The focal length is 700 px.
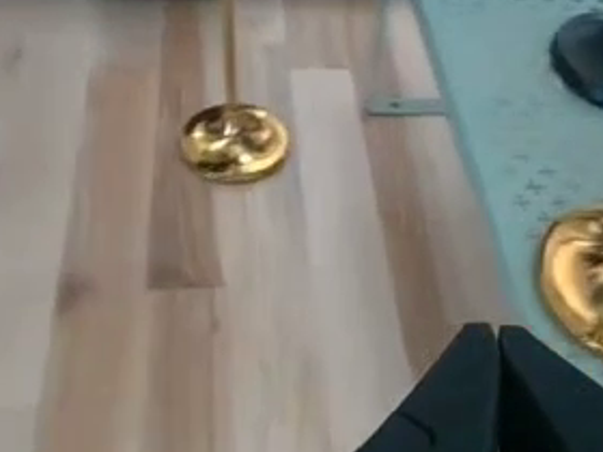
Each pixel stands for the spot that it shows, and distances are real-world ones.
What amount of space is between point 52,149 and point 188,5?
169mm

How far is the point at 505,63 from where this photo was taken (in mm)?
303

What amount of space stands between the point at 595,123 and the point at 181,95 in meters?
0.291

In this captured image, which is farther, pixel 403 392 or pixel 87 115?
pixel 87 115

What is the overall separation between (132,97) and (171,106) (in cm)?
2.6

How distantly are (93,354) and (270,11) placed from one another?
0.307 metres

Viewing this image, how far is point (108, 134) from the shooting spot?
0.459 metres

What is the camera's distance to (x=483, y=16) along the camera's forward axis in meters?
0.326

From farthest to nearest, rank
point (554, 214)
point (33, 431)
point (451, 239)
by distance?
point (451, 239) → point (33, 431) → point (554, 214)

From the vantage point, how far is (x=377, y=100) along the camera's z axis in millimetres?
491

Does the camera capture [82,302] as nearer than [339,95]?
Yes

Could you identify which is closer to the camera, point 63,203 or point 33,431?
point 33,431

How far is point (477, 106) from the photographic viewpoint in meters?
0.283

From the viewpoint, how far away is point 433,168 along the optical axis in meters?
0.450

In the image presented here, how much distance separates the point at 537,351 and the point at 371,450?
3.3 centimetres

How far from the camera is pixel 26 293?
1.257 feet

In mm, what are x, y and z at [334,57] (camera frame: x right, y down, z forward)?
(27, -124, 519)

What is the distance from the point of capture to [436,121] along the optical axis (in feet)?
1.573

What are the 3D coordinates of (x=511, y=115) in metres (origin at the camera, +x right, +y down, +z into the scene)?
(0.088, -0.046, 0.281)

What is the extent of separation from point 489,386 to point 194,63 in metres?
0.458

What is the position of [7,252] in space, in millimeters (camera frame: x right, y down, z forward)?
(-151, 14, 400)

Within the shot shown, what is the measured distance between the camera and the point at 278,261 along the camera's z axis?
400 mm

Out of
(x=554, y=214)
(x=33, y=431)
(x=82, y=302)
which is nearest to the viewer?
(x=554, y=214)
